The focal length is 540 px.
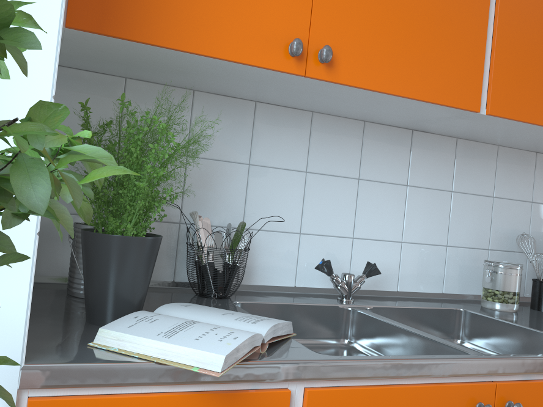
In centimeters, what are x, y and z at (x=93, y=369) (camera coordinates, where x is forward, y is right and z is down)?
(76, -25, 23)

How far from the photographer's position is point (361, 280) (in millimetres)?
1578

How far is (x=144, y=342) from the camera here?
0.83 meters

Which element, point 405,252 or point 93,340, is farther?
point 405,252

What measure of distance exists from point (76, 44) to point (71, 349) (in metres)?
0.66

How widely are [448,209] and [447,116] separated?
0.44m

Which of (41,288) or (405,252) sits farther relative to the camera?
(405,252)

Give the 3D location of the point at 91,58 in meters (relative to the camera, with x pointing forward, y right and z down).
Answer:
(1.24, -0.42, -0.34)

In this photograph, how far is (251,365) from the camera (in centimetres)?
86

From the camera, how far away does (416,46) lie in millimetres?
1348

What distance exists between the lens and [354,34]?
1.28 meters

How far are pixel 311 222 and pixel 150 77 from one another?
2.10 feet

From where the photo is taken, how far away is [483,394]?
3.46ft

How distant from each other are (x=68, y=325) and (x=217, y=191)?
66cm

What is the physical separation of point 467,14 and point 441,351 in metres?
0.85

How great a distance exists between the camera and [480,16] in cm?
143

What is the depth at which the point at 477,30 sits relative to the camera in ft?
4.68

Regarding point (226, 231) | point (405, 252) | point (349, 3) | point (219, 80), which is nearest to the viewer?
point (349, 3)

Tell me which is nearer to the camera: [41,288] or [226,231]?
[41,288]

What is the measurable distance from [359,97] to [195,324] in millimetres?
767

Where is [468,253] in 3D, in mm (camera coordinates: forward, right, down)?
(1905, 682, 174)

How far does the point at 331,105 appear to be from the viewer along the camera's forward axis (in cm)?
153

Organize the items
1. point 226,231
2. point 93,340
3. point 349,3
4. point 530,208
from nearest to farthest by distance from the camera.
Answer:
point 93,340 → point 349,3 → point 226,231 → point 530,208
